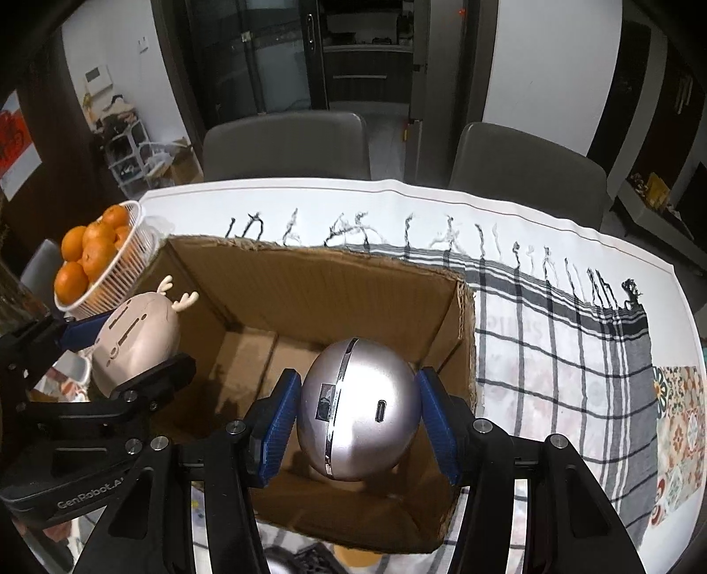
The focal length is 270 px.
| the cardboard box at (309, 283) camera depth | 0.19 m |
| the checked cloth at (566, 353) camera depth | 0.27 m |
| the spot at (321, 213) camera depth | 0.41 m |
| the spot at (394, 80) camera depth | 2.16 m |
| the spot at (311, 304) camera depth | 0.21 m |
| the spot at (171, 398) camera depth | 0.10 m |
